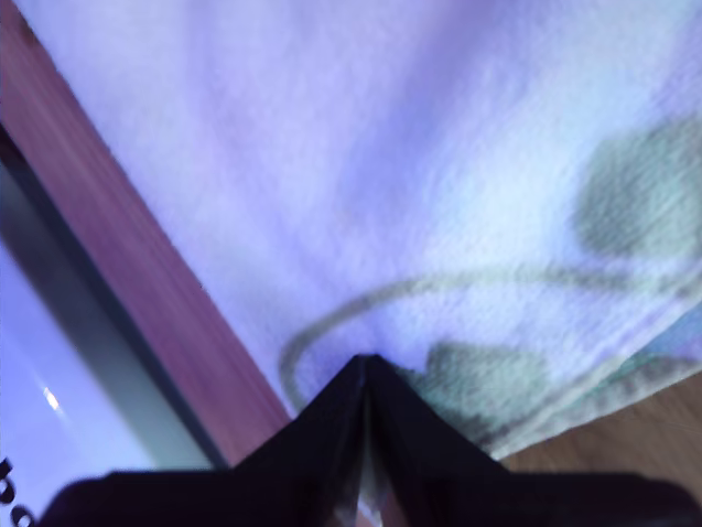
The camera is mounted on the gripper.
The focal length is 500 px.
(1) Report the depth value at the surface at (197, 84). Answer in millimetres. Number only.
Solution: 140
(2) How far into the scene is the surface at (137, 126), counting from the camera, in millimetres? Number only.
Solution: 151
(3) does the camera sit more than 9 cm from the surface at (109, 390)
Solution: yes
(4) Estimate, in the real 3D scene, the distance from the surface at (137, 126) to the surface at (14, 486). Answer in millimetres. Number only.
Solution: 152
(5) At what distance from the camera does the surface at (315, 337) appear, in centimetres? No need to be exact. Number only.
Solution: 14
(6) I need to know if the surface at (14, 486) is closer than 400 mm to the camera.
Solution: yes
